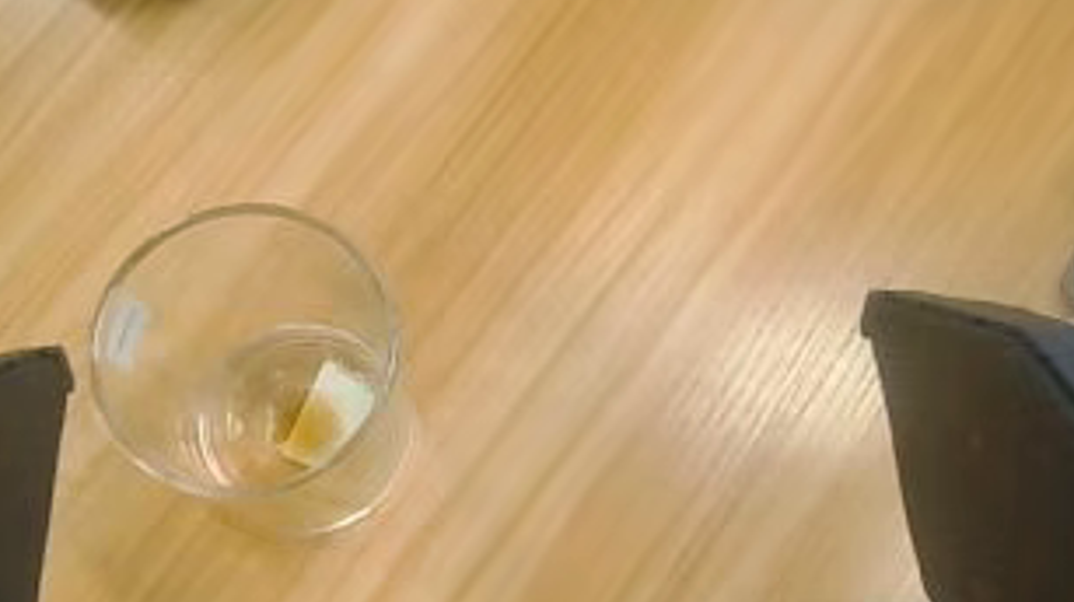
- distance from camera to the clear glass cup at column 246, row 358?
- Its depth is about 0.326 m.
